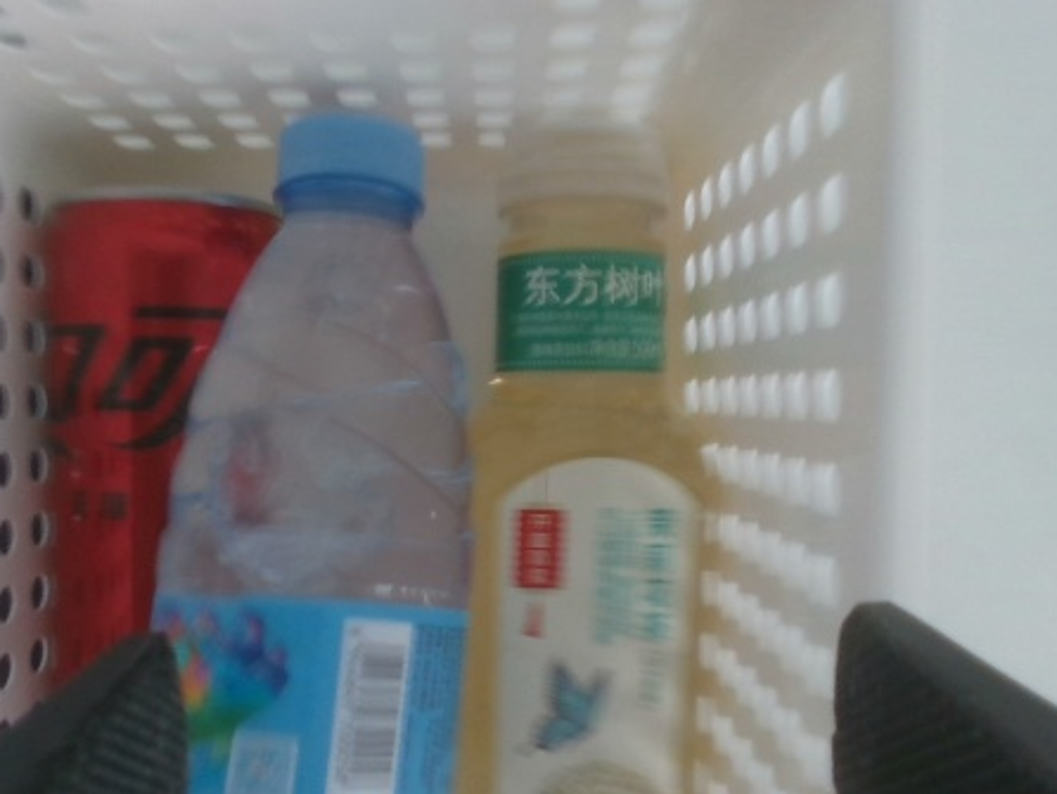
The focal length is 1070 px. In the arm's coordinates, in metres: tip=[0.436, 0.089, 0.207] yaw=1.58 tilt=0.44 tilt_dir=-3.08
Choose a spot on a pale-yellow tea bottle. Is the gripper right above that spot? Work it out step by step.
Pale-yellow tea bottle: at (591, 522)
Spot straight below the gripper: (529, 596)
Offset right in the image ≈ 0.013 m
Offset up in the image ≈ 0.015 m
Image right, in the arm's axes = (cos(yaw), sin(yaw)) = (cos(1.58), sin(1.58)) = (-0.009, 1.000)
Image up, in the arm's axes = (-sin(yaw), cos(yaw)) = (-1.000, -0.009)
Move = offset right × image right + offset up × image up = 0.013 × (-0.009, 1.000) + 0.015 × (-1.000, -0.009) = (-0.015, 0.013) m
New position = tip + move = (0.436, 0.089) + (-0.015, 0.013) = (0.421, 0.102) m
Length of the move = √((-0.015)² + 0.013²) = 0.01985 m
Lined up (within 0.02 m)? 0.01985 < 0.02, so yes
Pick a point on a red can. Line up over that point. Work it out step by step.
Red can: at (117, 427)
Spot straight below the gripper: (529, 596)
Offset right in the image ≈ -0.091 m
Offset up in the image ≈ 0.040 m
Image right, in the arm's axes = (cos(yaw), sin(yaw)) = (cos(1.58), sin(1.58)) = (-0.009, 1.000)
Image up, in the arm's axes = (-sin(yaw), cos(yaw)) = (-1.000, -0.009)
Move = offset right × image right + offset up × image up = -0.091 × (-0.009, 1.000) + 0.040 × (-1.000, -0.009) = (-0.039, -0.091) m
New position = tip + move = (0.436, 0.089) + (-0.039, -0.091) = (0.397, -0.002) m
Length of the move = √((-0.039)² + (-0.091)²) = 0.099 m
Already lined up (within 0.02 m)? 0.099 ≥ 0.02, so no
